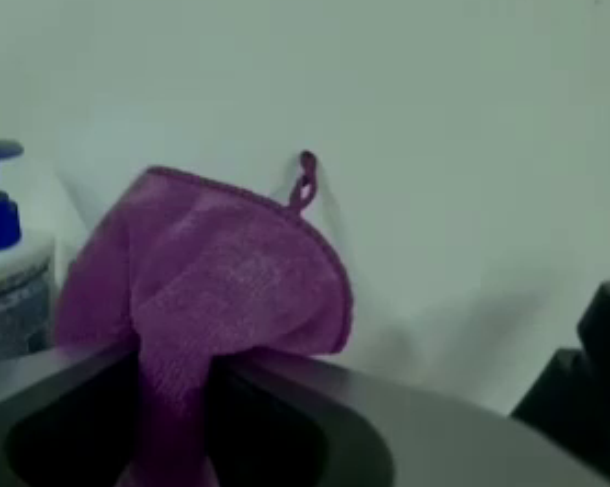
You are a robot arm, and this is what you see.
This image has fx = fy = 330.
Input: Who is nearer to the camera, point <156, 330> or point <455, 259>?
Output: point <156, 330>
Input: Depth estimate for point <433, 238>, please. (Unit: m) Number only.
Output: 0.144
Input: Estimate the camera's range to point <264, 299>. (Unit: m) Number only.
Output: 0.102
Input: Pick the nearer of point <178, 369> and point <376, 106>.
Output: point <178, 369>
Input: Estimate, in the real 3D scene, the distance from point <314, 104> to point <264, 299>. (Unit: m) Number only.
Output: 0.078
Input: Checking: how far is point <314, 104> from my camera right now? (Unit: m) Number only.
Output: 0.128
